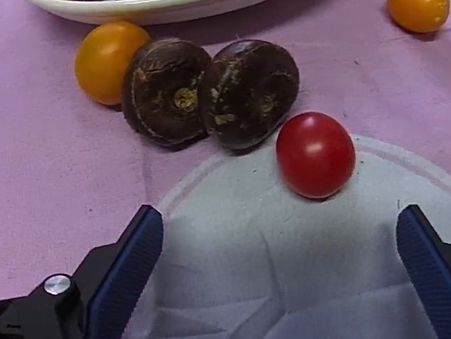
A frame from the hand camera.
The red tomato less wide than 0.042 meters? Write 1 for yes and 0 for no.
1
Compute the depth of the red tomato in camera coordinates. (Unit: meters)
About 0.123 meters
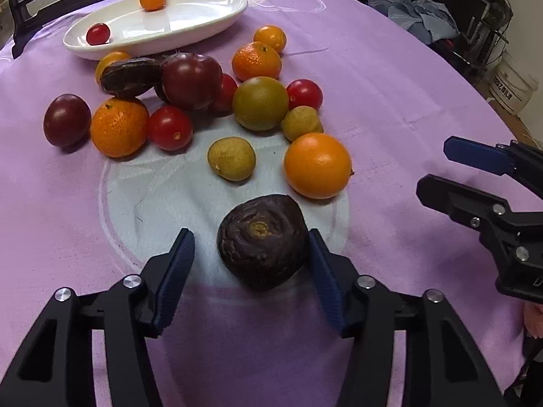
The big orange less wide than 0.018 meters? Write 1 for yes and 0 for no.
0
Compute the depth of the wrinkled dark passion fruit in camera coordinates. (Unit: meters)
About 0.098 meters
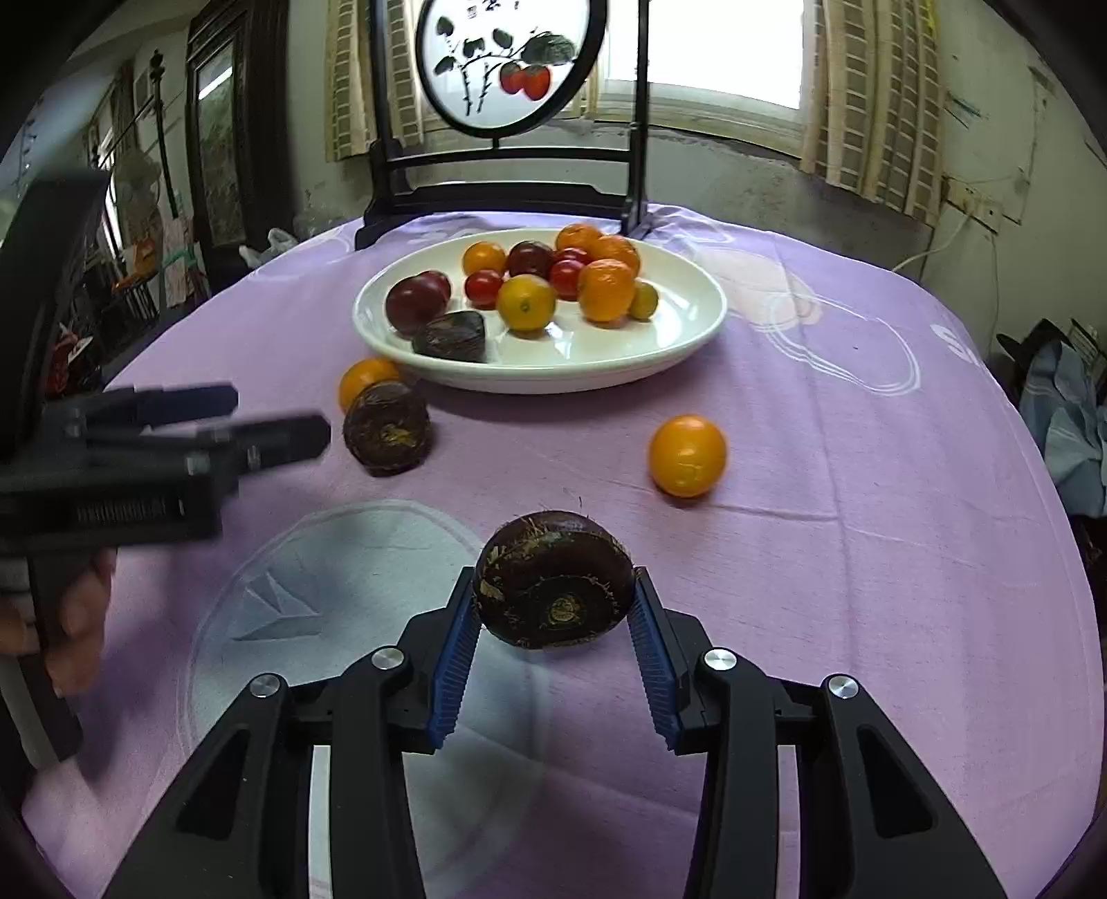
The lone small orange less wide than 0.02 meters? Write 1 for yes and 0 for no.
0
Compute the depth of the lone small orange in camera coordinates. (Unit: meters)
About 0.166 meters
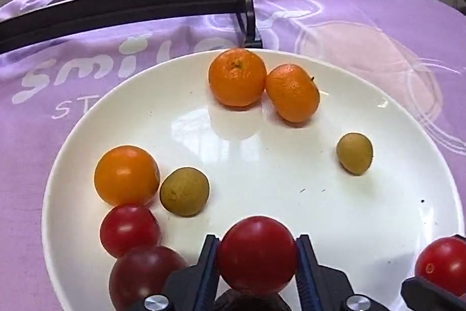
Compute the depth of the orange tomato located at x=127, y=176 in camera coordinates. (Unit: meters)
About 0.159 meters
